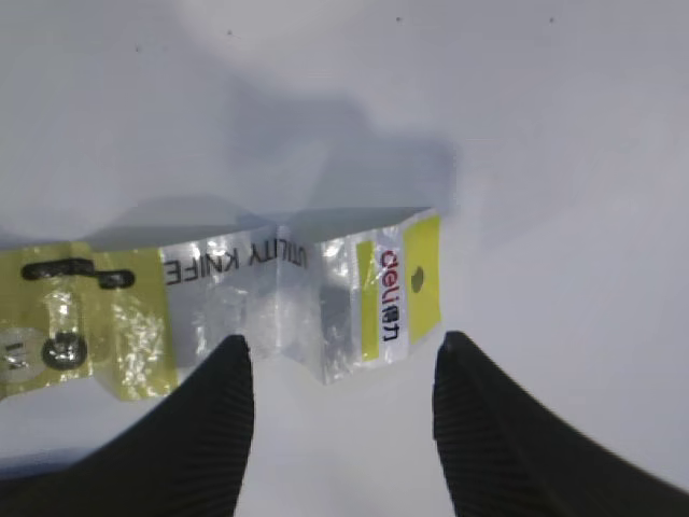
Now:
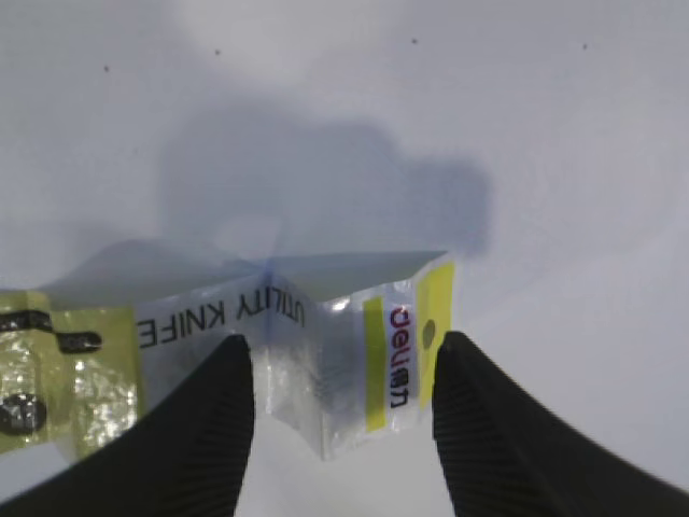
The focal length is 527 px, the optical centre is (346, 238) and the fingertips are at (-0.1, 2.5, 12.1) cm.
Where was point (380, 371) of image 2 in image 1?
[373, 307]
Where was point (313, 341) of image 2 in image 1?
[314, 283]
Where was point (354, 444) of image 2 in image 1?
[352, 371]
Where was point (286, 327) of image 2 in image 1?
[292, 271]
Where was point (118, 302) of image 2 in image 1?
[149, 244]
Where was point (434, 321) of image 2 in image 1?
[422, 268]
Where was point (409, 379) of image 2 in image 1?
[399, 315]
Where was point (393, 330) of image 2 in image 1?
[383, 270]
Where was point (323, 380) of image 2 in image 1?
[323, 318]
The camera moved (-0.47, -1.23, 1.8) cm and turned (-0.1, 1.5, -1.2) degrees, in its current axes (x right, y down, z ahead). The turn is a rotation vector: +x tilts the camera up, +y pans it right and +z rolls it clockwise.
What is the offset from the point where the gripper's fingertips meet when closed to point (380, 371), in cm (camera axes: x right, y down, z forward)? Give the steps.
In image 1: (373, 307)
Lens distortion: small
With the camera's turn undone = (373, 307) rotated by (0.1, -1.5, 1.2) degrees = (358, 306)
Disparity in y = 306 - 371 = -65 px
Pixels from centre = 306 - 238 = 68 px
Depth = (focal length * move down - pixels from centre * move ahead) / disparity = (527 * (-1.23) - 68 * 1.8) / (-65) = (-648.21 - 122.4) / (-65) = -770.61 / (-65) = 11.9 cm
Right of the camera = (x - centre x) * depth / focal length = (380 - 346) * 11.9 / 527 = 0.8 cm
Down from the camera = (y - centre y) * depth / focal length = (371 - 238) * 11.9 / 527 = 3.0 cm
Offset = (right, down, depth) - fingertips = (0.8, 3.0, 11.9) - (-0.1, 2.5, 12.1) = (0.9, 0.5, -0.2) cm
Would closing now pinch that exact spot? yes
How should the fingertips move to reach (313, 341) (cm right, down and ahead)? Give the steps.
In image 1: (314, 283)
Lens distortion: small
With the camera's turn undone = (314, 283) rotated by (0.1, -1.5, 1.2) degrees = (299, 281)
Disparity in y = 281 - 341 = -60 px
Pixels from centre = 281 - 238 = 43 px
Depth = (focal length * move down - pixels from centre * move ahead) / disparity = (527 * (-1.23) - 43 * 1.8) / (-60) = (-648.21 - 77.4) / (-60) = -725.61 / (-60) = 12.1 cm
Right of the camera = (x - centre x) * depth / focal length = (313 - 346) * 12.1 / 527 = -0.8 cm
Down from the camera = (y - centre y) * depth / focal length = (341 - 238) * 12.1 / 527 = 2.4 cm
Offset = (right, down, depth) - fingertips = (-0.8, 2.4, 12.1) - (-0.1, 2.5, 12.1) = (-0.7, -0.1, 0.0) cm
Would closing now pinch that exact spot? yes
